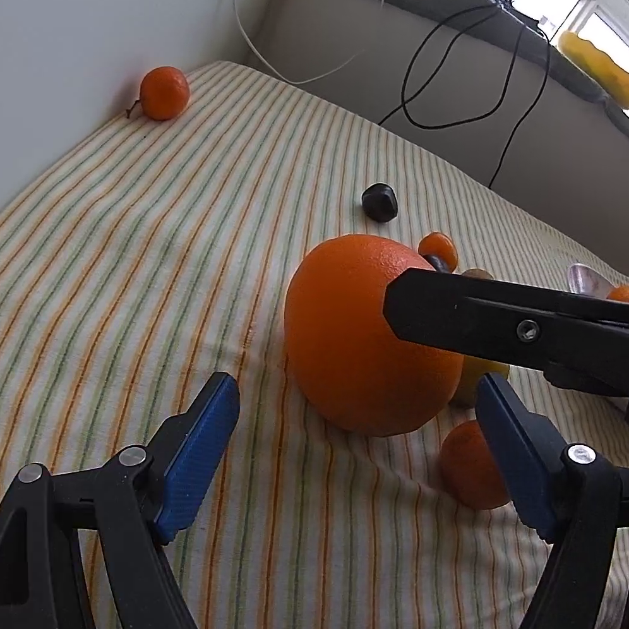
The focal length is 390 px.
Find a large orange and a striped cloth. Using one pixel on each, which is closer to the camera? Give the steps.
Large orange: at (371, 383), depth ≈ 11.4 cm
Striped cloth: at (136, 272), depth ≈ 14.4 cm
Depths: 11.4 < 14.4
Answer: large orange
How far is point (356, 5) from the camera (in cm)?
40.7
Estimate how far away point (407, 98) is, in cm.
47.1
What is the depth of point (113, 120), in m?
0.201
